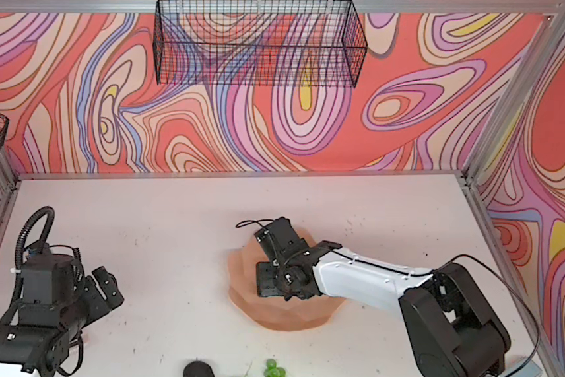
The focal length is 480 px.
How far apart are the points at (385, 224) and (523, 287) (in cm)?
32.8
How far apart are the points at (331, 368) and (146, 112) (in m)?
0.69
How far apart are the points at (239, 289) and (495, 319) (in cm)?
50.0
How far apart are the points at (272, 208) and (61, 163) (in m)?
0.55
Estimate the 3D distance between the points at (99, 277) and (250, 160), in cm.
62.7
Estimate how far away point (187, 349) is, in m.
0.94
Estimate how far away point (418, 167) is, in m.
1.29
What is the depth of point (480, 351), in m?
0.54
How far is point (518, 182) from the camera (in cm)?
110.3
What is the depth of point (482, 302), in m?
0.56
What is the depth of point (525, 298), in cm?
107.5
